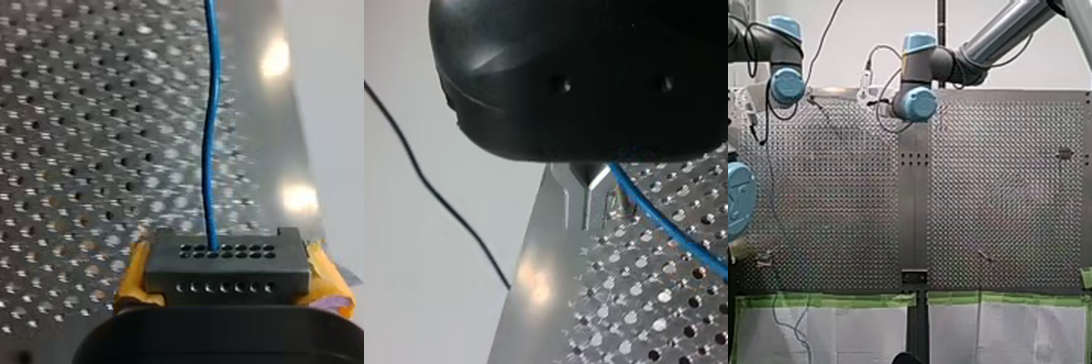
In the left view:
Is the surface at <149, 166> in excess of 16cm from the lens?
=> Yes.
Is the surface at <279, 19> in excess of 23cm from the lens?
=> Yes.
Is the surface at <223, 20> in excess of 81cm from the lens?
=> No.
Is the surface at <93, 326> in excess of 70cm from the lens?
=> No.
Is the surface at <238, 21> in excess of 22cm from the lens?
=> Yes.
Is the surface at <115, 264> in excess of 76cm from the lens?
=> No.
